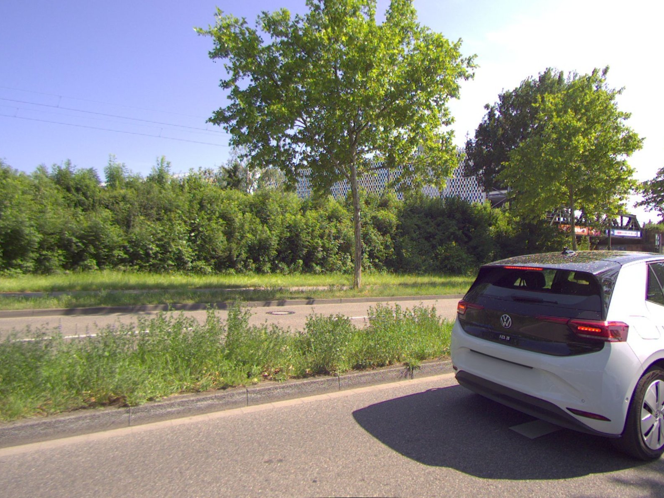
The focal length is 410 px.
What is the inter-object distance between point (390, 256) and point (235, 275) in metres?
11.9

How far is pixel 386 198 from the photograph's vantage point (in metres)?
37.7

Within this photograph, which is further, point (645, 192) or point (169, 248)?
point (645, 192)

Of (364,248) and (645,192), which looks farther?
(645,192)

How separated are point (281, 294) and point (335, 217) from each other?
57.5 feet

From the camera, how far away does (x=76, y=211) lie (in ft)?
81.1

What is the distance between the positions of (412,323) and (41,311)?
8.78 meters

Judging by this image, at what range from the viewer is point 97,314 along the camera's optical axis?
31.9 feet

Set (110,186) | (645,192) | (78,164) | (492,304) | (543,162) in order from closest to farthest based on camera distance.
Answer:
(492,304) < (543,162) < (78,164) < (110,186) < (645,192)

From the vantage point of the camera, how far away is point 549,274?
3.18 m

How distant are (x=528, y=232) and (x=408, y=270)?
44.1 ft

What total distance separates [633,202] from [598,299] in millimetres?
40861

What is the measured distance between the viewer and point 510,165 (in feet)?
72.2

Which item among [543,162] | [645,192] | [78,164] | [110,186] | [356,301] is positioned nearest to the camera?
[356,301]

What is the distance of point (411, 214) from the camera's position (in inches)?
1459

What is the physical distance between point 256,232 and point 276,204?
4736mm

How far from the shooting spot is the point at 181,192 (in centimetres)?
2838

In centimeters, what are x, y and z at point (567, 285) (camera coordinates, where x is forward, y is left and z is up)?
(298, -178, -26)

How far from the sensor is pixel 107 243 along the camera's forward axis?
72.3 feet

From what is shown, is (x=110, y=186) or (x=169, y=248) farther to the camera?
(x=110, y=186)

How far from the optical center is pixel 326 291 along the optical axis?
14.2 meters

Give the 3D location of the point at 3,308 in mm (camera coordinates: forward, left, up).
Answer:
(9689, 7360, -1282)

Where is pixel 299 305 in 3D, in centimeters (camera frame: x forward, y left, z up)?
(1187, 93, -156)
